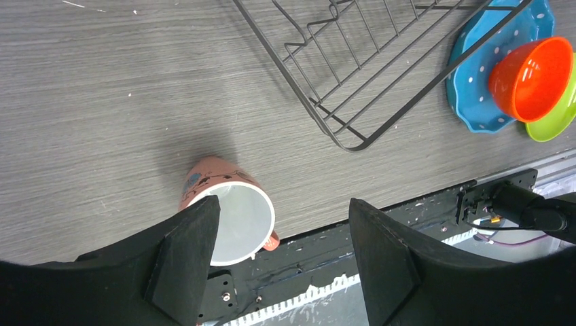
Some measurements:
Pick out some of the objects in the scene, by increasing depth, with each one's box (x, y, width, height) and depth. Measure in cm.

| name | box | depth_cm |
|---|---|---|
| orange cup | [179, 156, 100, 110] | 27.9 |
| black wire dish rack | [234, 0, 299, 152] | 35.7 |
| orange cup | [488, 37, 86, 86] | 42.2 |
| blue polka dot plate | [446, 0, 109, 134] | 43.1 |
| green plate | [526, 53, 50, 89] | 52.8 |

